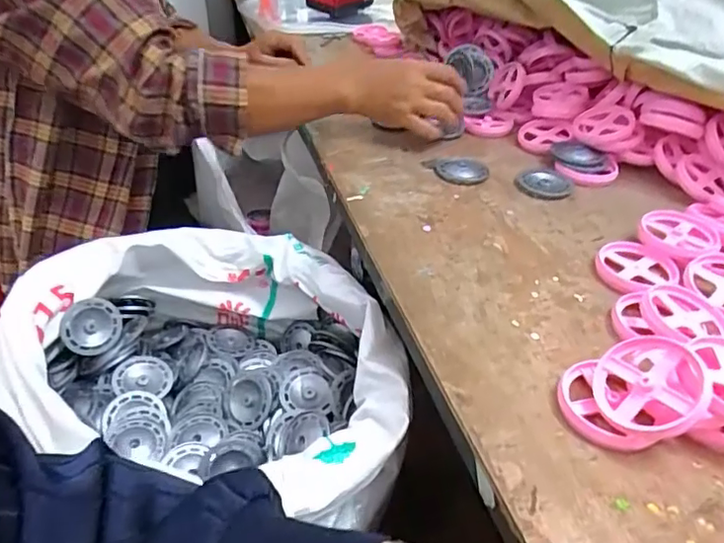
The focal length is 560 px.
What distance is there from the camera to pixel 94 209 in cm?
71.3

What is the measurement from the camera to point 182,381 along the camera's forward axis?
0.605 meters

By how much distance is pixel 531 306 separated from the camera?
17.88 inches

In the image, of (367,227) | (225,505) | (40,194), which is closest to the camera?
(225,505)

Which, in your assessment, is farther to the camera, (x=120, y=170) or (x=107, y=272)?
(x=120, y=170)

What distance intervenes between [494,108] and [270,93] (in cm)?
30.2

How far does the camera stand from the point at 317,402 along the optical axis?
0.551 meters

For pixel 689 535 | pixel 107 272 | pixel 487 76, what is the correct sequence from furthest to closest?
pixel 487 76 > pixel 107 272 > pixel 689 535

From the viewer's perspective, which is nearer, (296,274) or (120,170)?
(296,274)

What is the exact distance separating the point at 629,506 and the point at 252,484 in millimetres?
210

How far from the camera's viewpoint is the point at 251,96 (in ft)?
2.095

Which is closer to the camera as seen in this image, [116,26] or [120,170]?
[116,26]

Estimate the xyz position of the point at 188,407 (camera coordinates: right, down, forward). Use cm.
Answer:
(-17.8, 13.9, 57.9)

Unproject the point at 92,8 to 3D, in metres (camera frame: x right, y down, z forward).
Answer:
(-0.276, -0.270, 0.564)

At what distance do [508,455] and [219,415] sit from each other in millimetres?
315

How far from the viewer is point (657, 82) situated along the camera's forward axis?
0.615 meters

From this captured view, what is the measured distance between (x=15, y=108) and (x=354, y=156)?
1.342 ft

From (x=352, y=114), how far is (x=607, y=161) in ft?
0.971

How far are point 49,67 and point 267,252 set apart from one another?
1.003 feet

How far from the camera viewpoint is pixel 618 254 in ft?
1.654

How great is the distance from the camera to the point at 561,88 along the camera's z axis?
73.6 centimetres

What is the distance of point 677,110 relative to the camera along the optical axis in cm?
62.3

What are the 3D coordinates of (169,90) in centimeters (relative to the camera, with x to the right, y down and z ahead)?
(-19.9, -18.7, 57.2)
